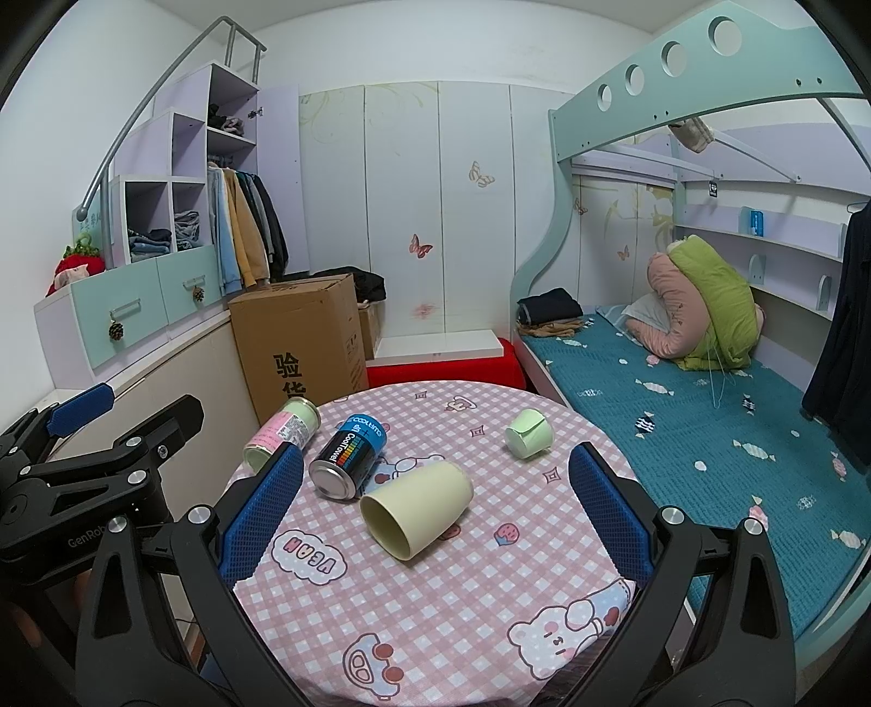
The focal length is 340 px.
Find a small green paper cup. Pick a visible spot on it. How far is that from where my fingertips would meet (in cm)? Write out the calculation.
Where the fingertips would meet: pixel (439, 442), depth ≈ 12.9 cm
Small green paper cup: pixel (528, 433), depth ≈ 41.0 cm
Ahead = object depth - fingertip depth = 41.0 - 12.9 = 28.1 cm
Right of the fingertips ≈ 11.8 cm
Down from the fingertips ≈ 7.0 cm
Distance = √(ahead² + right² + down²) = √(28.1² + 11.8² + 7.0²) = 31.3 cm
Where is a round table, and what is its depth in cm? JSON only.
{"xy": [436, 626], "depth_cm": 22.0}
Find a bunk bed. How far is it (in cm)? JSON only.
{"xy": [681, 381], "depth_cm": 108.9}
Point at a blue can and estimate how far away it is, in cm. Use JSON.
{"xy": [349, 457], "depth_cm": 37.4}
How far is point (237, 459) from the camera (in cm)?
109.0
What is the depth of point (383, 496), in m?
0.287
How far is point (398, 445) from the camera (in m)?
0.487
